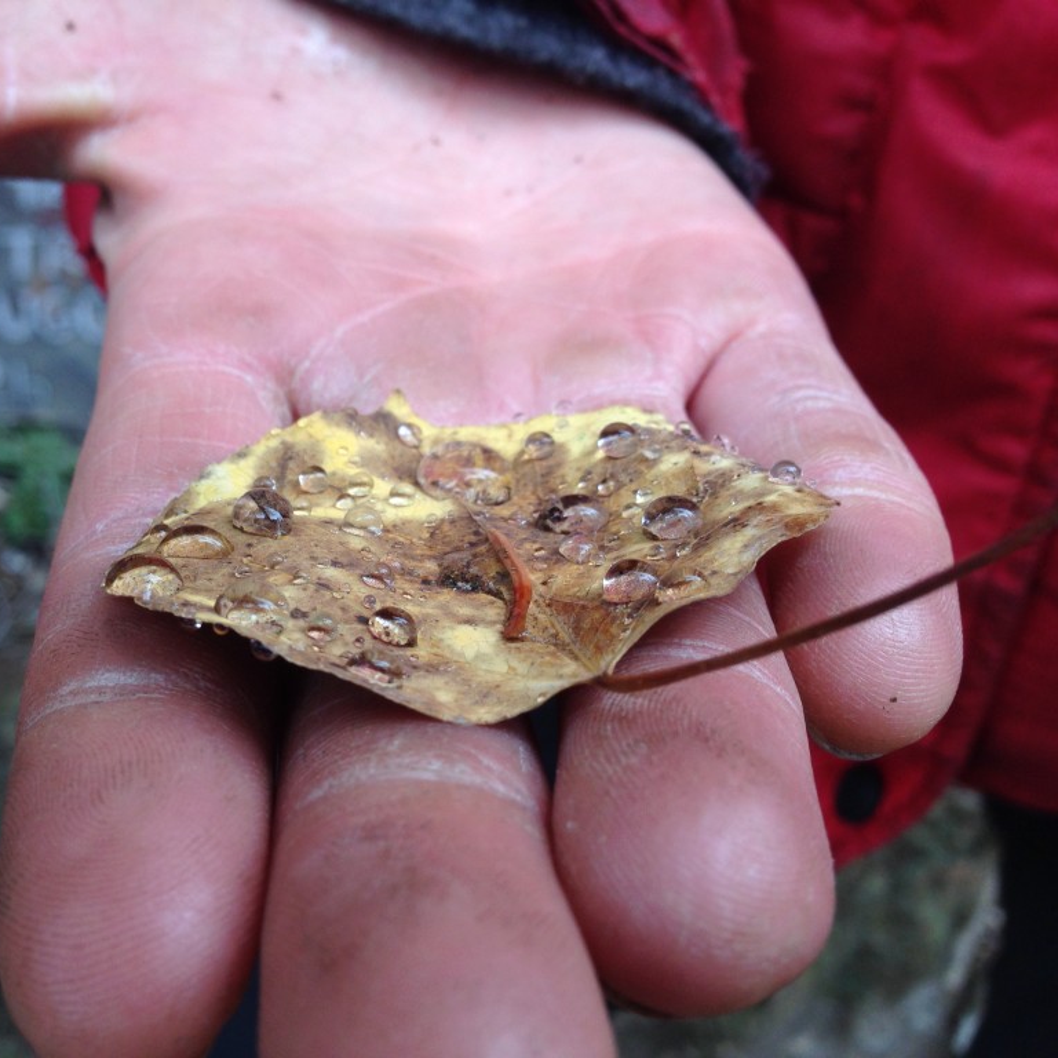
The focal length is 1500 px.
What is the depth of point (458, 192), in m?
0.17
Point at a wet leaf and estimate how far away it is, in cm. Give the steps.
Pixel: (462, 546)
Opposite edges: (112, 569), (828, 513)
Size in the image = √((828 - 112)² + (569 - 513)²) = 718 px
Real size ≈ 5.5 cm
Distance from the camera = focal length · real size / size in the image = 1500 · 5.5 / 718 = 11.5 cm
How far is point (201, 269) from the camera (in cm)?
14.7
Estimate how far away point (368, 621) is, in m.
0.11
